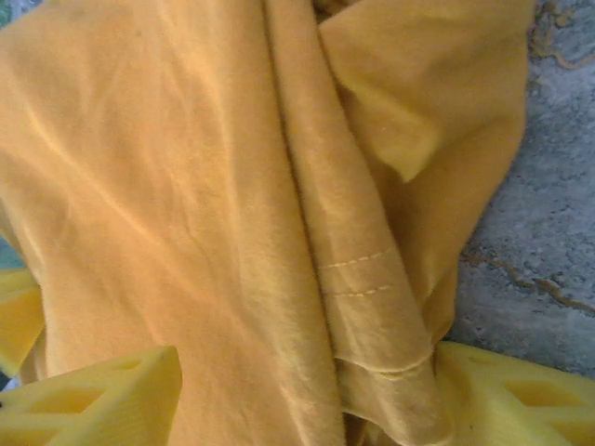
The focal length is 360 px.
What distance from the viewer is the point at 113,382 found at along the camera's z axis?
72 mm

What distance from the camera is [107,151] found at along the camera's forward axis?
0.120 m

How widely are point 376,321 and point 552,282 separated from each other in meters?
0.039

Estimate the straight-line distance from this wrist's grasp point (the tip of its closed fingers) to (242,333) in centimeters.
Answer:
2.2

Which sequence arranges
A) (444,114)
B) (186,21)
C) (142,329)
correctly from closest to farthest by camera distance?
(444,114), (186,21), (142,329)

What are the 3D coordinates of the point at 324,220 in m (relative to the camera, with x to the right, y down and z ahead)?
(0.005, -0.001, 0.074)

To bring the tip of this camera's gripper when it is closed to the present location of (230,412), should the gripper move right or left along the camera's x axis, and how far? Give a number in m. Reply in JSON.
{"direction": "left", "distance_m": 0.022}

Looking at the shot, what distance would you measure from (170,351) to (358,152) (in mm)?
65

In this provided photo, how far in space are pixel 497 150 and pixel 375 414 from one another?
0.062 metres

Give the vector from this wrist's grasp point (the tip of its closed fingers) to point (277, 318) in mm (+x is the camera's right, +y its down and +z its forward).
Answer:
(-6, -14, -13)

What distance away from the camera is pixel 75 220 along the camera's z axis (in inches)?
5.76

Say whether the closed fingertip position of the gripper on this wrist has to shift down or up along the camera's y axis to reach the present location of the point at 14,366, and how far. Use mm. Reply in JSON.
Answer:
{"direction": "down", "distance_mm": 29}

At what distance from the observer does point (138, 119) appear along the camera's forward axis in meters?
0.115

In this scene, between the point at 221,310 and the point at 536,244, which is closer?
the point at 536,244

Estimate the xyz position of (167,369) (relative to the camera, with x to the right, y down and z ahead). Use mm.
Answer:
(-32, 35, 87)

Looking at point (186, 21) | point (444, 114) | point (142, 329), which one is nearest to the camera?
point (444, 114)

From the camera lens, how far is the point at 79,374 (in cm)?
7.5

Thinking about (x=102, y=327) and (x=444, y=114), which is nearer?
(x=444, y=114)

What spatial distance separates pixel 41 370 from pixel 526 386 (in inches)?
7.98

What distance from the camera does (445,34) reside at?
0.215 feet

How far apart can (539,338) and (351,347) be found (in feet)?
0.136

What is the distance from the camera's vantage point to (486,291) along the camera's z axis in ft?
0.273

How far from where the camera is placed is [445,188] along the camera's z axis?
0.244 feet

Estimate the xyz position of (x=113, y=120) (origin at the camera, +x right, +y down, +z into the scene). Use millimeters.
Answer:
(-61, -34, 120)

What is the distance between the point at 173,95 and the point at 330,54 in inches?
2.13

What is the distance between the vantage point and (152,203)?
11.5cm

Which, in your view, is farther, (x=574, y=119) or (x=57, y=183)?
(x=57, y=183)
